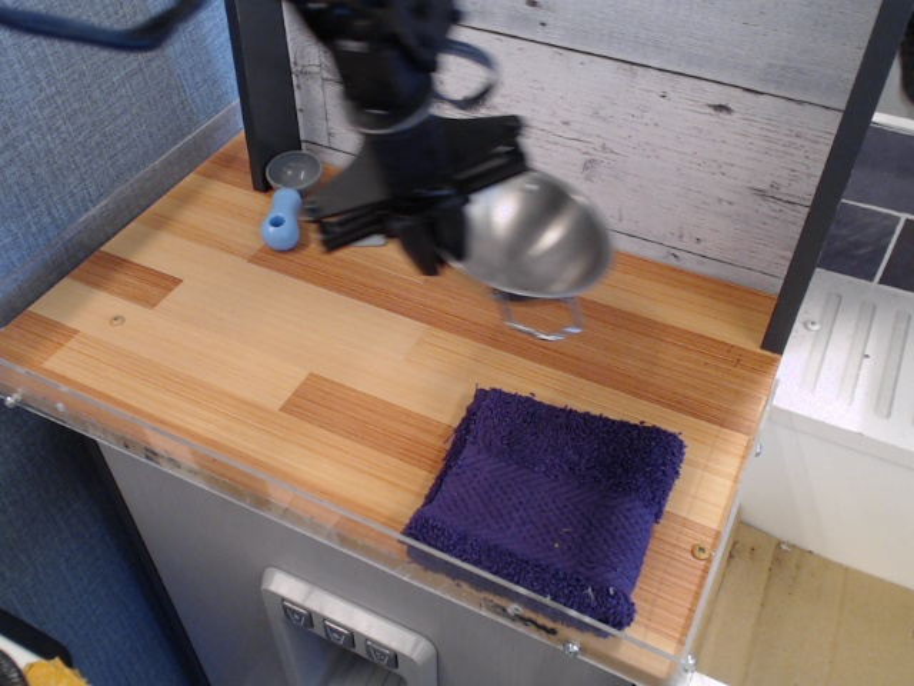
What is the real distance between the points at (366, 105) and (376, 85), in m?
0.013
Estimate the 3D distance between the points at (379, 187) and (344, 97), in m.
0.046
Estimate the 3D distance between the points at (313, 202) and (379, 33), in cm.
9.3
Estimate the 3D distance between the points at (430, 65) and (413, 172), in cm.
5.5
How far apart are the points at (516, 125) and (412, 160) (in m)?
0.051
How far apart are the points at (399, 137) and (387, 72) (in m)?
0.036
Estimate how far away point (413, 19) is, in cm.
29.7
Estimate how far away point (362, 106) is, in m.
0.335
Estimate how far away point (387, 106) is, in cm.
33.3
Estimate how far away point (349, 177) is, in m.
0.379
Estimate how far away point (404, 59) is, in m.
0.316
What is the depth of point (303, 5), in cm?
30.6
